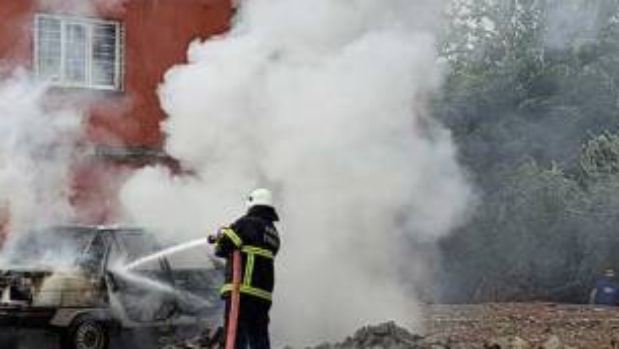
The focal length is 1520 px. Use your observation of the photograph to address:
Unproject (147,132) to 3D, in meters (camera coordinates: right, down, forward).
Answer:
(-2.72, -0.70, 25.36)

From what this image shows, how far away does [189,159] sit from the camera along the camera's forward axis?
18.0 metres

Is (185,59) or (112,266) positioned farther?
(185,59)

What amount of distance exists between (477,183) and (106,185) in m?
7.61

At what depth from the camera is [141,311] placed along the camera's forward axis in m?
16.5

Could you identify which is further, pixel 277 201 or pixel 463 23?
pixel 463 23

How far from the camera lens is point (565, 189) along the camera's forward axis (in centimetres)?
2604

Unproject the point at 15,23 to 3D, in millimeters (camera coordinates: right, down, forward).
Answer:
(-4739, -2445, 24200)

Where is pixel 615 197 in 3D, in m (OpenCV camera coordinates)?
(4.95, 0.38, 25.14)

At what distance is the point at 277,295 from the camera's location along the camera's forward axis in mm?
17892

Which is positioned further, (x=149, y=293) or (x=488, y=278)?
(x=488, y=278)

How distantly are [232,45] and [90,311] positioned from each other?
3.89 meters

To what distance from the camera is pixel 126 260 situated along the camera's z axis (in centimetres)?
1650

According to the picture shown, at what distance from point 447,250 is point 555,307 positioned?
7190 mm

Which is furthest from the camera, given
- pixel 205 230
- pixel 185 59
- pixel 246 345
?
pixel 185 59

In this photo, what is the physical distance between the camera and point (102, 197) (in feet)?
73.4

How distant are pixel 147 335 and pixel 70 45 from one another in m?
9.25

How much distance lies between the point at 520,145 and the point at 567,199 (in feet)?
7.91

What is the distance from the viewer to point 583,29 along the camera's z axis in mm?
27629

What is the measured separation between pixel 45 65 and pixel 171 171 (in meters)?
6.39

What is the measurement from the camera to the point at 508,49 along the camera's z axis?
28.3 m

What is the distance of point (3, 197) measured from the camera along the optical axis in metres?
21.3

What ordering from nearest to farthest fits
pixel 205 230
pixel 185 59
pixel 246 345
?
pixel 246 345, pixel 205 230, pixel 185 59
